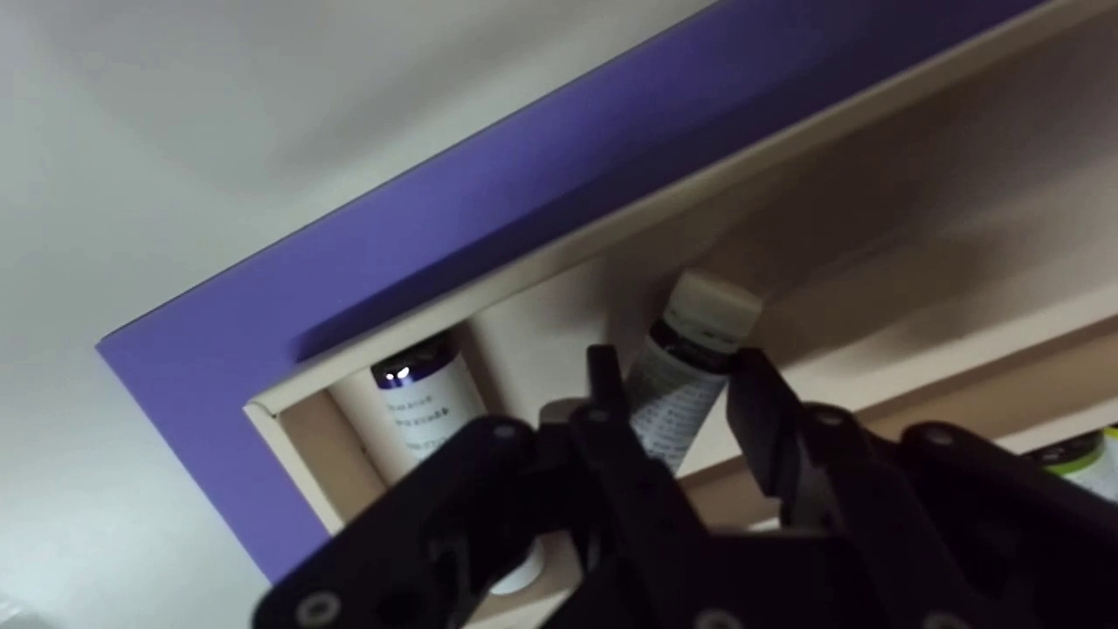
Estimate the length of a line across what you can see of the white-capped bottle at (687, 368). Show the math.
True size ≈ 2.3 cm
Edges: (642, 344), (724, 389)
Apparent size = sqrt((724 - 642)^2 + (389 - 344)^2) = 94 px
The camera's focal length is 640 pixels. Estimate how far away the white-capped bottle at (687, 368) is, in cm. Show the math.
Depth = focal length * true size / apparent size = 640 * 2.3 / 94 = 15.7 cm
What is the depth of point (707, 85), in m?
0.157
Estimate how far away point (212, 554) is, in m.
0.229
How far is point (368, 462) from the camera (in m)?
0.198
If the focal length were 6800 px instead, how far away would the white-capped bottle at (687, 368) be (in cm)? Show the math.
Depth = focal length * true size / apparent size = 6800 * 2.3 / 94 = 166.4 cm
